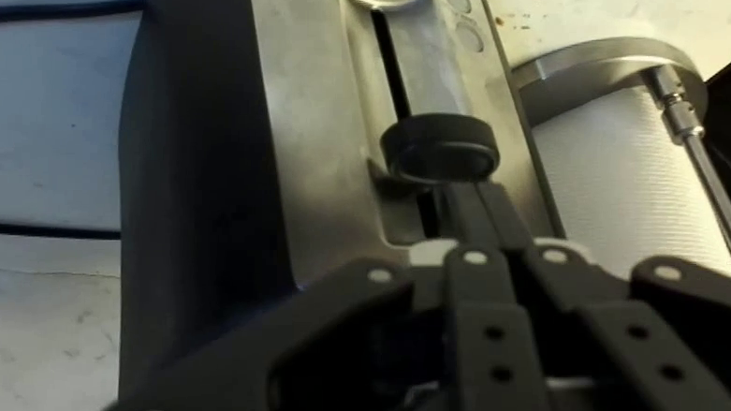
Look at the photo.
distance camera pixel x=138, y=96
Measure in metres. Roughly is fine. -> 0.30 m
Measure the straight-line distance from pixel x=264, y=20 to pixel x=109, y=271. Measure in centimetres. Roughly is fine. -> 36 cm
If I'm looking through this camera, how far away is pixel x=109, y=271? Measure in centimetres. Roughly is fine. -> 53 cm
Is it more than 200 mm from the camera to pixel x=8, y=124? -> yes
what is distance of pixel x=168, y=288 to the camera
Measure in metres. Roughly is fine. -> 0.22 m
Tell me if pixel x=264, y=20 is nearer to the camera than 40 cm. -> yes
